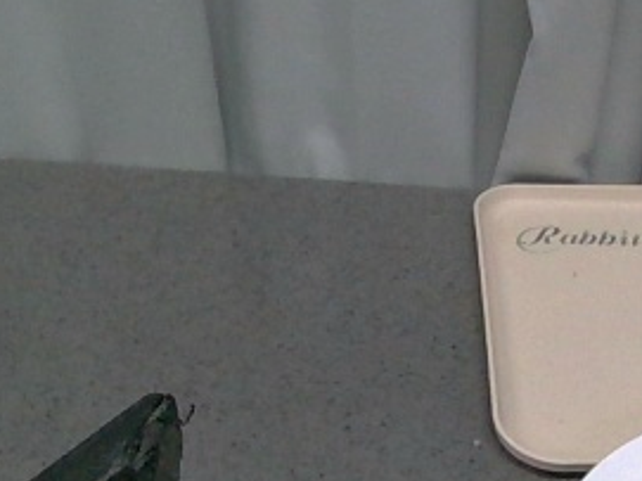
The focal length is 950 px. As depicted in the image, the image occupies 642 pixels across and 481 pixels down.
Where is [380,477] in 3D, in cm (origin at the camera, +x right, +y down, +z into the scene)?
(2.9, 11.3, 45.1)

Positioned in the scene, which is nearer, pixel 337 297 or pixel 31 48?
pixel 337 297

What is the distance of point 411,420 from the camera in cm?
48.4

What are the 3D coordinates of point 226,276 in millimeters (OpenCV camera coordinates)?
(-56, 22, 604)

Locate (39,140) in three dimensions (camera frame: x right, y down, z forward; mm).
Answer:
(-201, -72, 730)

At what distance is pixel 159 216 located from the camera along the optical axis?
668mm

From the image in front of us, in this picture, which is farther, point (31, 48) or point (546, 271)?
point (31, 48)

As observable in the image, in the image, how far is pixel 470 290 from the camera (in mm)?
579

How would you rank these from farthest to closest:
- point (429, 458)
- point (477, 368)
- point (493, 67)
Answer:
1. point (493, 67)
2. point (477, 368)
3. point (429, 458)

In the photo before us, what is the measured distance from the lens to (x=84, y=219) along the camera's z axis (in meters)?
0.67

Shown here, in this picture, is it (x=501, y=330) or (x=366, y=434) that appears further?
(x=501, y=330)

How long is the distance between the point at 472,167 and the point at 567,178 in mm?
69

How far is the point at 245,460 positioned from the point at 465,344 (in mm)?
144

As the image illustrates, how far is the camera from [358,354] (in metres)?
0.53

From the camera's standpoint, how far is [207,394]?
511 millimetres

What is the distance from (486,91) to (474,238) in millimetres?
111

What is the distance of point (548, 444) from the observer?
0.46 m

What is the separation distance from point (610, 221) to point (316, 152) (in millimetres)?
217

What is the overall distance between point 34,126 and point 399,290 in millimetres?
309

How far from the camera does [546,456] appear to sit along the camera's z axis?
0.44 metres

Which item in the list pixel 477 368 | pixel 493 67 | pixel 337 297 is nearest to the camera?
pixel 477 368

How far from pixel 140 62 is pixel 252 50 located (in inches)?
3.10

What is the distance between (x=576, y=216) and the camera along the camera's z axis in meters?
0.65
